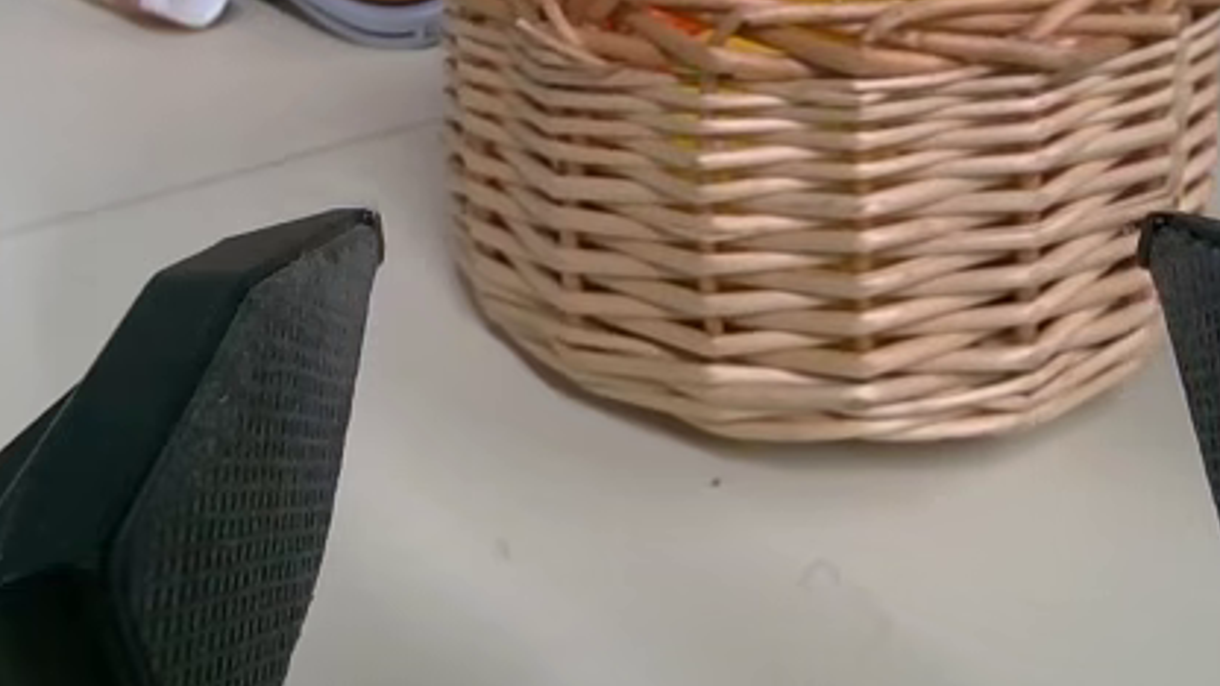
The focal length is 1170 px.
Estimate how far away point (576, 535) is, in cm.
23.7
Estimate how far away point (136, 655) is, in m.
0.060
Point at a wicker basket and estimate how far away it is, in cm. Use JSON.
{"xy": [755, 215], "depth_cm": 23.0}
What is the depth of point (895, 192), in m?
0.225
